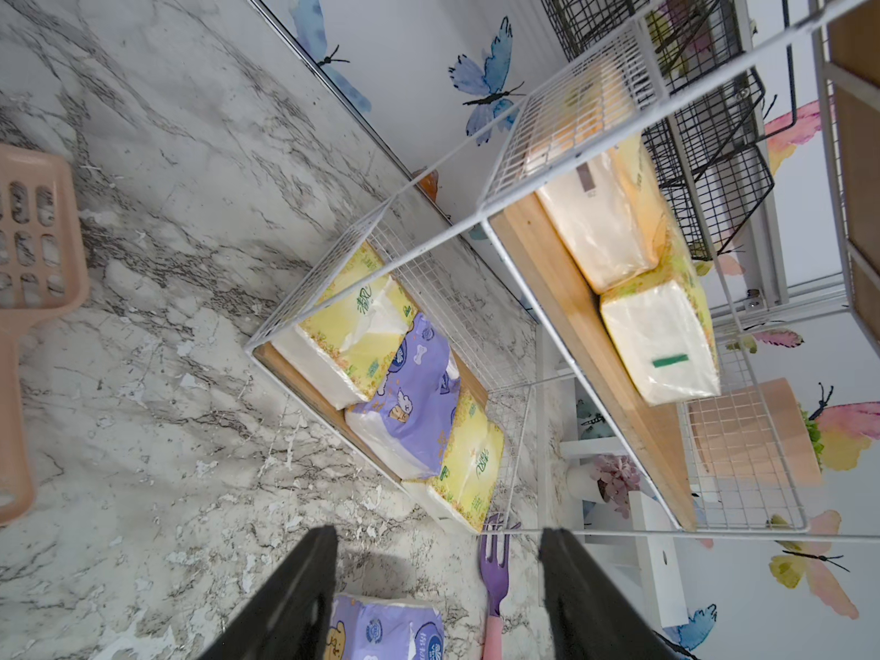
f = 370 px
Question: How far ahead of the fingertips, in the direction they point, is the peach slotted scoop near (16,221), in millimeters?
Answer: ~161 mm

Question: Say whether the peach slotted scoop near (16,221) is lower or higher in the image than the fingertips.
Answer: higher

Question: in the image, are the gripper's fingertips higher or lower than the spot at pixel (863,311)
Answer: lower

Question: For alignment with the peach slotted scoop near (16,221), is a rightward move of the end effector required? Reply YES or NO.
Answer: NO

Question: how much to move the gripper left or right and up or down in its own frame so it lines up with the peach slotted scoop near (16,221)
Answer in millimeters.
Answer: 248 mm left, 47 mm up

